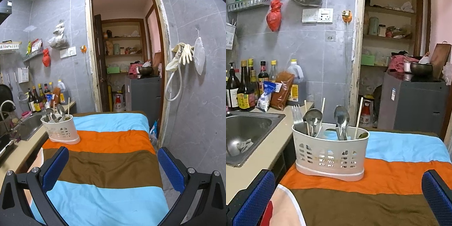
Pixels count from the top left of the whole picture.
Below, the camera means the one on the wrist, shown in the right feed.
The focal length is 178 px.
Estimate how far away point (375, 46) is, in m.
2.148
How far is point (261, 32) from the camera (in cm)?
87.7
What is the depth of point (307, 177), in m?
0.443
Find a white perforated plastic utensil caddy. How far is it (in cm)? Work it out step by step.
Position in the image: (329, 154)
Edge pixels: (294, 146), (364, 156)
Span in pixels = sqrt((364 - 294)^2 + (156 - 146)^2) = 71 px
Physical span: about 17.7 cm
Depth = focal length * physical span / span in pixels = 178 * 17.7 / 71 = 44.4 cm
